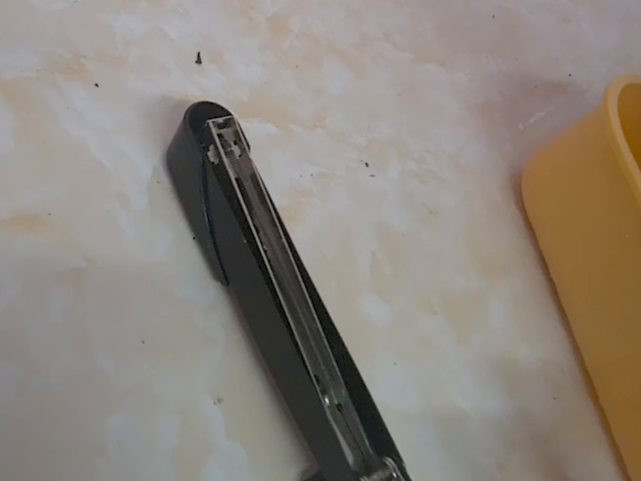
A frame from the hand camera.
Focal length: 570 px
whether pixel [543, 260] is farther from the viewer than pixel [53, 31]

yes

What's the difference between how far pixel [430, 135] is and how far pixel [178, 152] is from the camera?

Close to 12.1 centimeters.

How far into the scene is pixel [187, 270], counting from the camera?

It's roughly 22.1 centimeters from the lens.

What's the distance to pixel [486, 278] from the camera position?

Depth: 32.4 centimeters.

Depth reading at pixel [604, 139]?

It's about 31.7 centimeters away.

Distance between pixel [53, 31] and pixel [604, 139] please

That's roughly 26.7 centimeters.

